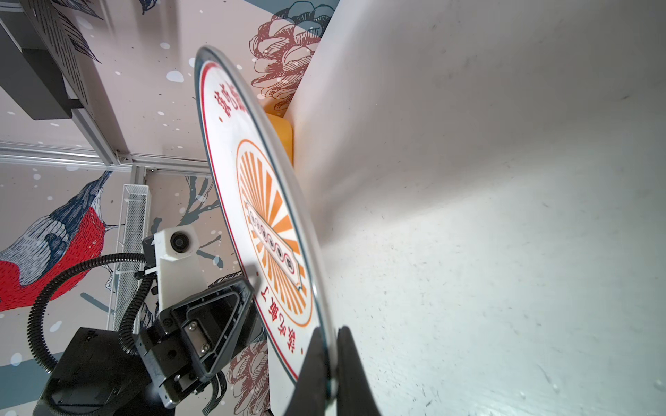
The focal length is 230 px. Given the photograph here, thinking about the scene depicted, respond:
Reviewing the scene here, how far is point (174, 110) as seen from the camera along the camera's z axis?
573 millimetres

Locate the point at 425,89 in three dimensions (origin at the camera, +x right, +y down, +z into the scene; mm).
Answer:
(88, -102, 220)

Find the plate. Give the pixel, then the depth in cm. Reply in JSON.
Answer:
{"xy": [259, 201], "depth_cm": 14.7}

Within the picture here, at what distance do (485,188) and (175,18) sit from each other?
1.673 ft

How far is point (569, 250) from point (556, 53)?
10.8 centimetres

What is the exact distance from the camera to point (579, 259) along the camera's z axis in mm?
127

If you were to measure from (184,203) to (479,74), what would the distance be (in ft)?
2.740

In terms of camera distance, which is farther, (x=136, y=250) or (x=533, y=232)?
(x=136, y=250)

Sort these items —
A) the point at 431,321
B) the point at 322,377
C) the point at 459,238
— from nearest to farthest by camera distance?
the point at 322,377, the point at 459,238, the point at 431,321

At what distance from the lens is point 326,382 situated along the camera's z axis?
0.227 feet

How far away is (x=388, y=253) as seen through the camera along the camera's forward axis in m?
0.258

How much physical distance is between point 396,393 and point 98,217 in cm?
84.0

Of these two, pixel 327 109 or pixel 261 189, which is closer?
pixel 261 189

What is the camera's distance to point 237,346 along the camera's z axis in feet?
0.710

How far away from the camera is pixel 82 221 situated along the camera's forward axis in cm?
63.3

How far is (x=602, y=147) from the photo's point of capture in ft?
0.394

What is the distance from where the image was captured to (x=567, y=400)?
0.430 feet

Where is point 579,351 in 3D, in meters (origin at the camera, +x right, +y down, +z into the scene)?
(0.135, 0.075, 0.127)
